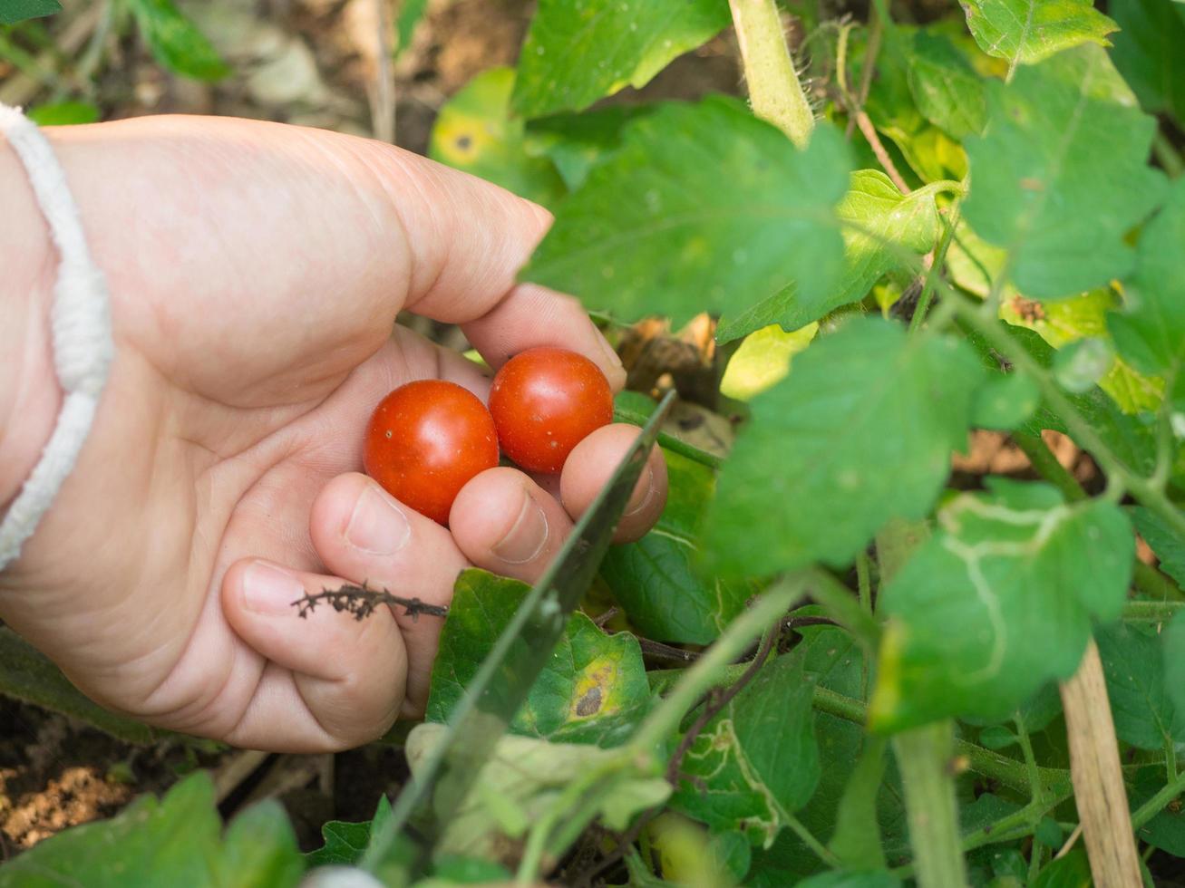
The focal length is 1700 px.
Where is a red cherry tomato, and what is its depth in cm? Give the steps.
Position in the image: (429, 444)
Endpoints: (393, 497), (466, 389)
Apparent size = √((466 - 393)² + (497 - 389)²) = 130 px
Physical size ≈ 2.4 cm
Distance from the camera = focal length × physical size / apparent size = 1700 × 2.4 / 130 = 31.4 cm
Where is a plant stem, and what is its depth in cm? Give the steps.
Position in the image: (714, 663)
Endpoints: (634, 748), (800, 575)
Apparent size = √((800 - 634)² + (748 - 575)²) = 240 px
Physical size ≈ 3.0 cm
Distance from the camera = focal length × physical size / apparent size = 1700 × 3.0 / 240 = 21.2 cm
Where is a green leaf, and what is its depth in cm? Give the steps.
Position in the image: (698, 220)
Endpoints: (520, 275), (845, 180)
Apparent size = √((845 - 520)² + (275 - 180)²) = 339 px
Physical size ≈ 4.2 cm
Distance from the camera = focal length × physical size / apparent size = 1700 × 4.2 / 339 = 21.1 cm
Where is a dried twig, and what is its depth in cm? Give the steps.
Position in the image: (365, 602)
Endpoints: (293, 602), (447, 606)
Apparent size = √((447 - 293)² + (606 - 602)²) = 154 px
Physical size ≈ 2.6 cm
Distance from the camera = focal length × physical size / apparent size = 1700 × 2.6 / 154 = 28.7 cm
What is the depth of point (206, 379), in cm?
29.4
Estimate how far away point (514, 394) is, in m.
0.314
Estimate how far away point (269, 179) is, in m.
0.293
